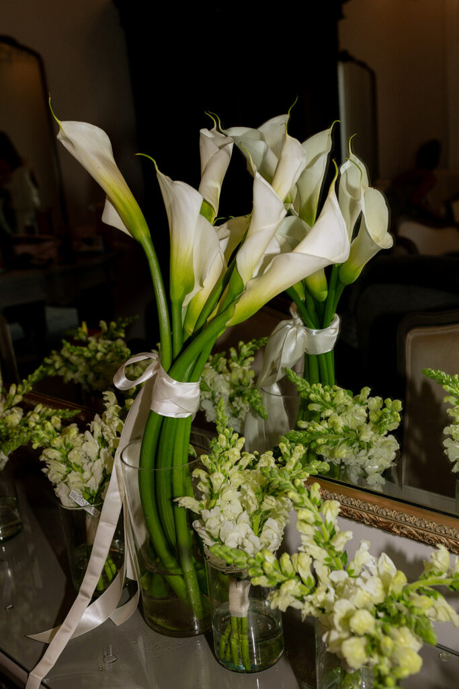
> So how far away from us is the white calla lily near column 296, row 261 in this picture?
~0.782 meters.
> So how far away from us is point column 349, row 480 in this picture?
~0.923 meters.
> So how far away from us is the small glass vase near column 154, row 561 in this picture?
~0.902 meters.
